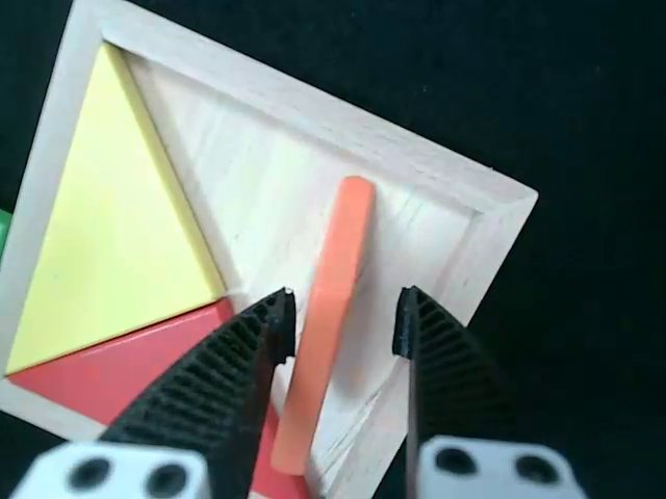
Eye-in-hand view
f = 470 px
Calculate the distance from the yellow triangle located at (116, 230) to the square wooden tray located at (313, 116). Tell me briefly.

Just about 64mm.

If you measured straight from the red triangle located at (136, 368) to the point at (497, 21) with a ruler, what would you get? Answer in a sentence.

I get 139mm.

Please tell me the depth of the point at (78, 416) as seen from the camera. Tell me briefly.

Looks like 147mm.

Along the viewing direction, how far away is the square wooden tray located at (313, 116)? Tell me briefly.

Somewhere near 125mm.

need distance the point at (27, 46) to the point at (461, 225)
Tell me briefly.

128mm or so.

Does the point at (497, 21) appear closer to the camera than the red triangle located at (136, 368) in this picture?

yes

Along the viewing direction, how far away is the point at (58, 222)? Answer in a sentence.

It's 135mm away.

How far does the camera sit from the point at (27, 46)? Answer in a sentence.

It's 128mm away.

